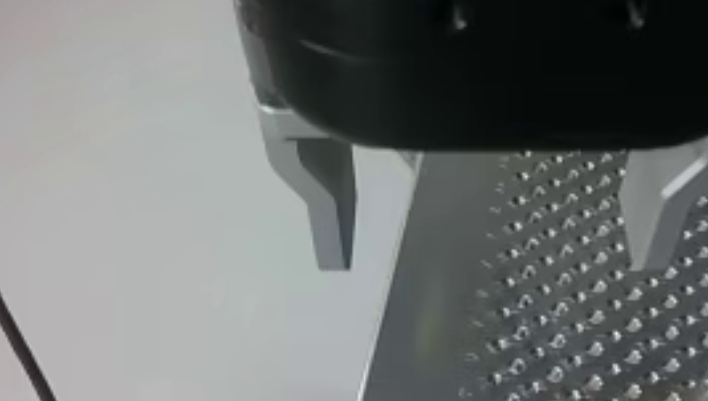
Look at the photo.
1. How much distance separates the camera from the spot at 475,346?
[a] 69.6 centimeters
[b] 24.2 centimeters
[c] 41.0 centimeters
c
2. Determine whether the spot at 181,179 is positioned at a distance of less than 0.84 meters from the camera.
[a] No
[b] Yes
b
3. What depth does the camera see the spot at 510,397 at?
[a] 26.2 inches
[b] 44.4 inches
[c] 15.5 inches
c
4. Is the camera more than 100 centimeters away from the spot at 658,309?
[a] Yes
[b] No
b
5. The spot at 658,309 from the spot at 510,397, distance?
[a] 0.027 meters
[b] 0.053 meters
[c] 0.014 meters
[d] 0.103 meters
d
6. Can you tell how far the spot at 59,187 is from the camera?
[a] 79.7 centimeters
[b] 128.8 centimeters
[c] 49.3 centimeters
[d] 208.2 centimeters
c
